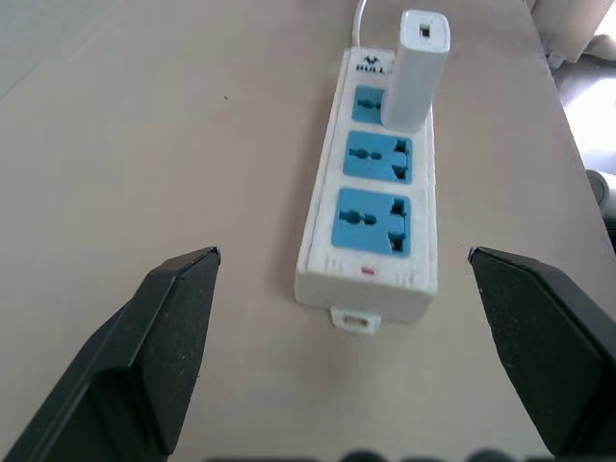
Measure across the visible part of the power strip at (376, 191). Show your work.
True span ≈ 5.7 cm
Opposite edges: (315, 179), (435, 204)
Span in pixels = sqrt((435 - 315)^2 + (204 - 179)^2) = 123 px
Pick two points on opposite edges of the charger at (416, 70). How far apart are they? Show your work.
True span ≈ 2.2 cm
Opposite edges: (393, 66), (440, 76)
Span in pixels = sqrt((440 - 393)^2 + (76 - 66)^2) = 48 px
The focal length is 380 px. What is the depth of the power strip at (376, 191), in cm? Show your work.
Distance from the camera = focal length * true span / span in pixels = 380 * 5.7 / 123 = 17.6 cm
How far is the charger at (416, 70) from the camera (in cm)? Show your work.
Distance from the camera = focal length * true span / span in pixels = 380 * 2.2 / 48 = 17.4 cm
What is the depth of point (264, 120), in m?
0.258
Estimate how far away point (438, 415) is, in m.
0.154
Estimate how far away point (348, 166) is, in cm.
18.6
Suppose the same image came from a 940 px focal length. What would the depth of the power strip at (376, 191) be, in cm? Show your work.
Distance from the camera = focal length * true span / span in pixels = 940 * 5.7 / 123 = 43.6 cm
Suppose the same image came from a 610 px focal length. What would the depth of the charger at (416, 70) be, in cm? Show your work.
Distance from the camera = focal length * true span / span in pixels = 610 * 2.2 / 48 = 28.0 cm
